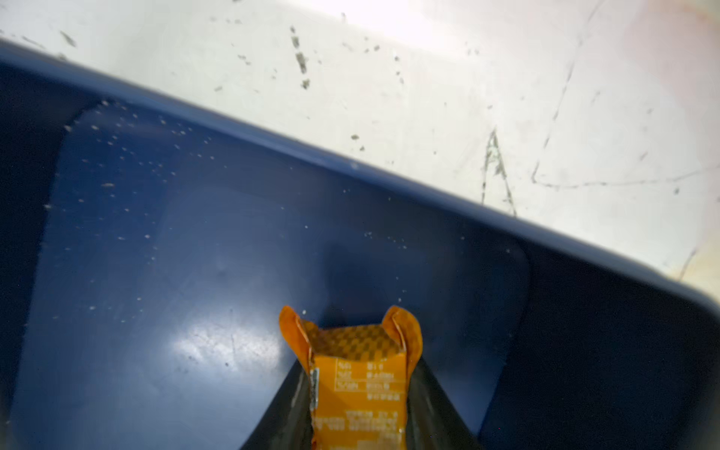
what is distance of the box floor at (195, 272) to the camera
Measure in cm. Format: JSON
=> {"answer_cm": 10}
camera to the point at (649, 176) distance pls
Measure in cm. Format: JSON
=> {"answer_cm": 11}
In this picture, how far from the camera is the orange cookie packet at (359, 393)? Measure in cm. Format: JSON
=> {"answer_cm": 7}
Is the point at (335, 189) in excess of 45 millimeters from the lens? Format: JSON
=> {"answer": true}
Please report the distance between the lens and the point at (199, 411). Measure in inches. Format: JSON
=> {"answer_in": 4}
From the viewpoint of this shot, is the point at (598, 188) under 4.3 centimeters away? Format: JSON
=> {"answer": false}
